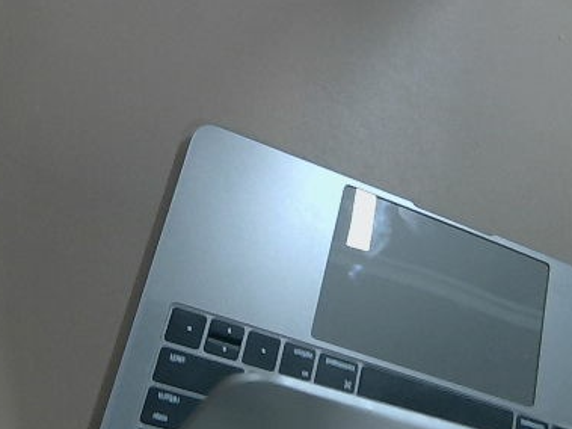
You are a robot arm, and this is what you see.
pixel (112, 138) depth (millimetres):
348
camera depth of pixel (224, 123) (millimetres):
371
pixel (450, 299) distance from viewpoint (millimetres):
383
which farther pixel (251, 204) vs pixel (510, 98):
pixel (510, 98)
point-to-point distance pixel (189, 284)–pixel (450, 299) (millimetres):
145
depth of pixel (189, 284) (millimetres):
335
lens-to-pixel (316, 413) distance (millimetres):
160
